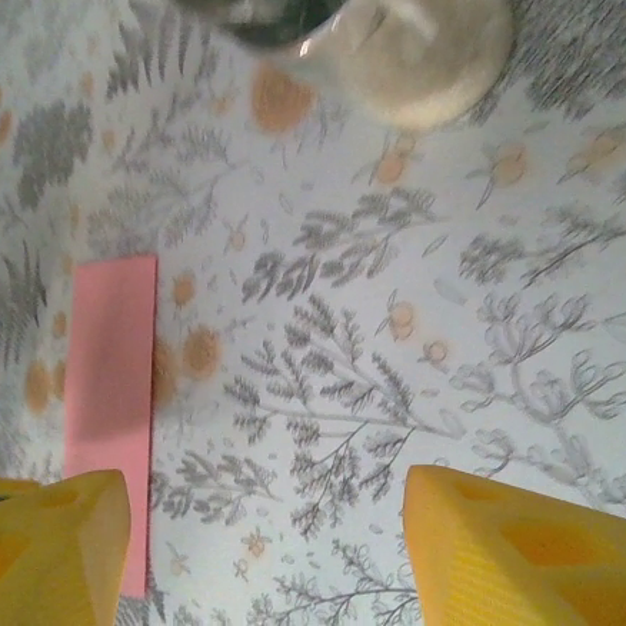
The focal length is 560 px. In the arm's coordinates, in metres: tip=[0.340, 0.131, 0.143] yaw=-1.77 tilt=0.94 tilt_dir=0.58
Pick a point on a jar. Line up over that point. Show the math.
Jar: at (413, 46)
Spot straight below the gripper: (531, 431)
Gap right in the image ≈ -0.004 m
Gap up in the image ≈ 0.116 m
Image right, in the arm's axes = (cos(yaw), sin(yaw)) = (cos(-1.77), sin(-1.77)) = (-0.198, -0.980)
Image up, in the arm's axes = (-sin(yaw), cos(yaw)) = (0.980, -0.198)
Move = gap right * image right + gap up * image up = -0.004 * (-0.198, -0.980) + 0.116 * (0.980, -0.198) = (0.114, -0.019) m
New position = tip + move = (0.340, 0.131) + (0.114, -0.019) = (0.454, 0.112) m
Length of the move = sqrt(0.114^2 + (-0.019)^2) = 0.116 m
Lined up to begin with (within 0.02 m)? 0.116 >= 0.02, so no
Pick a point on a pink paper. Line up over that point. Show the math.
Pink paper: at (110, 346)
Spot straight below the gripper: (531, 431)
Gap right in the image ≈ -0.250 m
Gap up in the image ≈ 0.041 m
Image right, in the arm's axes = (cos(yaw), sin(yaw)) = (cos(-1.77), sin(-1.77)) = (-0.198, -0.980)
Image up, in the arm's axes = (-sin(yaw), cos(yaw)) = (0.980, -0.198)
Move = gap right * image right + gap up * image up = -0.250 * (-0.198, -0.980) + 0.041 * (0.980, -0.198) = (0.090, 0.237) m
New position = tip + move = (0.340, 0.131) + (0.090, 0.237) = (0.430, 0.368) m
Length of the move = sqrt(0.090^2 + 0.237^2) = 0.254 m
Lined up to begin with (within 0.02 m)? 0.254 >= 0.02, so no
